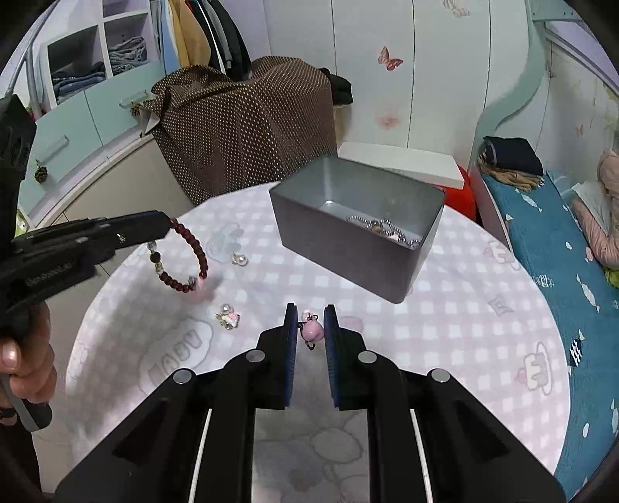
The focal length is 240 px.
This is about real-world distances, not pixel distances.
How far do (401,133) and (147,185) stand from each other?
3.996 feet

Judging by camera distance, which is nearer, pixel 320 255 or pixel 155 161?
pixel 320 255

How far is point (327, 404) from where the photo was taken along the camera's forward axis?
14.4cm

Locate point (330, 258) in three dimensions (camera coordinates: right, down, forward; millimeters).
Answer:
(19, 6, 214)

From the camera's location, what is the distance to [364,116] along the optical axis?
110.5 centimetres

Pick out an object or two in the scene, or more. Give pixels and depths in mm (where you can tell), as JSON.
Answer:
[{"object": "pink charm", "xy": [312, 329], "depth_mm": 123}, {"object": "red bead bracelet", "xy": [190, 252]}, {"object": "pearl earring", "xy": [240, 258], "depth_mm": 249}, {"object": "small pearl-and-pink charm", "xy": [228, 315], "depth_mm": 202}, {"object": "grey tin box", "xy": [356, 232], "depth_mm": 171}, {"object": "round checked table", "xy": [464, 329], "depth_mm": 165}]

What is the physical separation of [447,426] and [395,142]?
1.356 m

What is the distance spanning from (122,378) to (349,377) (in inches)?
9.05

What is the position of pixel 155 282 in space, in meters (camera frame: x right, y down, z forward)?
(-0.182, 0.036, 0.240)

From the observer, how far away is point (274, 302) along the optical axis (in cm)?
21.0

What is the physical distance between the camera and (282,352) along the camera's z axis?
8.5 cm

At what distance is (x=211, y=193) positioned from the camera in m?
0.835

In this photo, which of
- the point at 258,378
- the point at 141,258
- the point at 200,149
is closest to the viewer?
the point at 258,378

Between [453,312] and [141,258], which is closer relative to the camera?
[453,312]

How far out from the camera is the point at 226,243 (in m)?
0.272

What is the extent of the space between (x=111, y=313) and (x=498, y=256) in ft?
1.520

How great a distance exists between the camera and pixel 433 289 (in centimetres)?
19.8

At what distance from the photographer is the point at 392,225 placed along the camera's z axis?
0.258 meters
